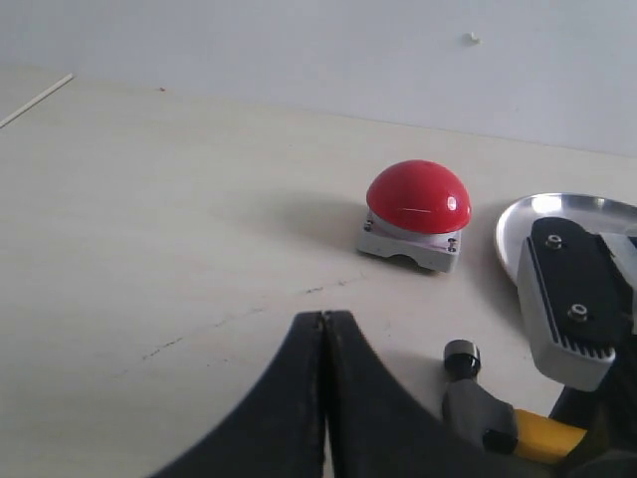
I need to know: is the red button near (418, 195) over 40 inches from the camera? Reply YES or NO.
=> NO
i need the depth for the plate near (513, 234)
=> Approx. 18.9 inches
How far is pixel (82, 261) from where the picture was taken?
=> Approx. 15.2 inches
Which one is deeper in the image, pixel (362, 326) or pixel (478, 418)?
=> Pixel (362, 326)
What's the distance to pixel (526, 338) from the camera position?
=> Approx. 14.8 inches
